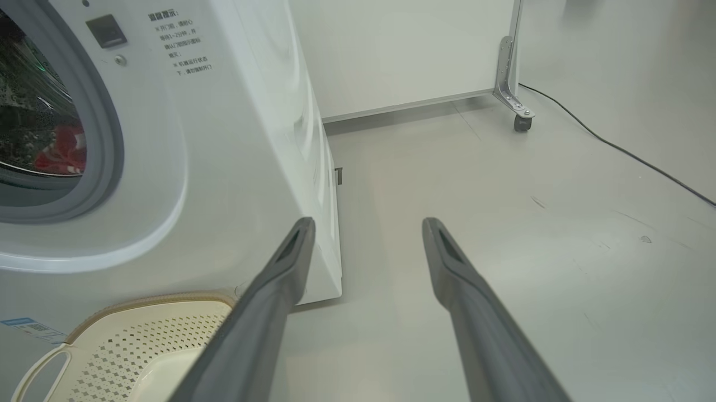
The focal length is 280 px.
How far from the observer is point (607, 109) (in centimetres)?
75.2

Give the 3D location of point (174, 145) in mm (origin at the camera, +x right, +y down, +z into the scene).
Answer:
(-172, -72, 254)

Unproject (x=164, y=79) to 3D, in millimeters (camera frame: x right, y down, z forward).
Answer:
(-147, -110, 206)

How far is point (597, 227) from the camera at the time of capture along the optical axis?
49.3 centimetres

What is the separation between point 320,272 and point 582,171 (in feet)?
2.062

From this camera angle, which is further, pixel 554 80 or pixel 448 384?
pixel 554 80

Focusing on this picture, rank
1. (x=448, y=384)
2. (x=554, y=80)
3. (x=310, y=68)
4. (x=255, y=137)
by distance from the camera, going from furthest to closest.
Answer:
(x=554, y=80) > (x=310, y=68) > (x=448, y=384) > (x=255, y=137)

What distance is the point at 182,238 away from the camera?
0.319 metres

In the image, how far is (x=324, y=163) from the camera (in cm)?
59.1

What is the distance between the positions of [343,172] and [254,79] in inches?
21.02

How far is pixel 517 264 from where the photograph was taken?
0.472 meters

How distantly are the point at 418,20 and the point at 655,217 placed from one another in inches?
26.49

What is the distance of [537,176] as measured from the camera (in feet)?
2.027

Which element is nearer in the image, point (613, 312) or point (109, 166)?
point (109, 166)

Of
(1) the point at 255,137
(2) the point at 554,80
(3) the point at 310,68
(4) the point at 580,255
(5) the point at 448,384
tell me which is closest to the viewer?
(1) the point at 255,137

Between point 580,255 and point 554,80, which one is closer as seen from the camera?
point 580,255

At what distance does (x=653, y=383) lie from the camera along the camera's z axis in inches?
12.36

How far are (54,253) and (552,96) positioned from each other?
1.222m

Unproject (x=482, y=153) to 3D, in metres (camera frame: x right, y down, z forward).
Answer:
(0.330, -0.181, 0.713)

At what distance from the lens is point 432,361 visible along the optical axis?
1.272 feet

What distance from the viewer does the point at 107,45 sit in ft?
0.642

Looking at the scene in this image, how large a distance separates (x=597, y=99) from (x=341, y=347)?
1.015m

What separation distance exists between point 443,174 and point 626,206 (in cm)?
36.4
